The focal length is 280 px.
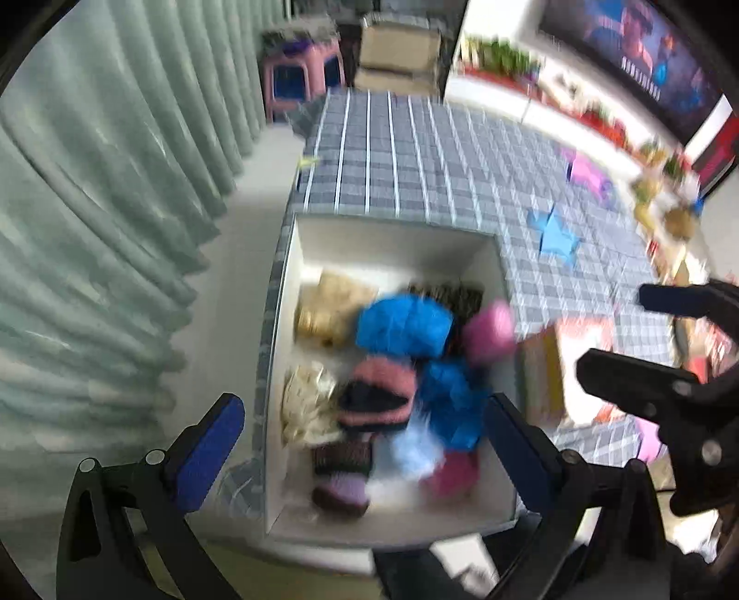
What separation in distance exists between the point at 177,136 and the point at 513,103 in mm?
1848

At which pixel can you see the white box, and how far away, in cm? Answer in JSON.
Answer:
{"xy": [393, 240], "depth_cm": 28.8}

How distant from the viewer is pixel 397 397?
211 millimetres

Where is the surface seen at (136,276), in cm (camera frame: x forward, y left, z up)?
(55.3, 58.1, 9.7)

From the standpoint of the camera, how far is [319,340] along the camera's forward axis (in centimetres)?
27.7

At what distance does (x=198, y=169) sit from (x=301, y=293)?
78.7 cm

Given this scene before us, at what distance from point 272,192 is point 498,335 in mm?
1109

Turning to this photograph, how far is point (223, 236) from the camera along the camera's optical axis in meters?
0.974

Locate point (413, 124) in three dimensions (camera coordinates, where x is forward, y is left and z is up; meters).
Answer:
(0.451, -0.098, 0.366)

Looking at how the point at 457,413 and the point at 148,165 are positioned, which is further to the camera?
the point at 148,165

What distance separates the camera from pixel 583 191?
450 mm

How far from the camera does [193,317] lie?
864 millimetres

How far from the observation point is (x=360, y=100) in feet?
1.527

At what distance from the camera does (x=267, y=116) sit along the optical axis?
1.189 m

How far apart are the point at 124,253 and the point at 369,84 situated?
48.93 inches

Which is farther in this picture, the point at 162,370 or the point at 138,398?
the point at 162,370

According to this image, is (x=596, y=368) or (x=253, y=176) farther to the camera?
(x=253, y=176)

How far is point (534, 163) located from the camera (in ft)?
1.494
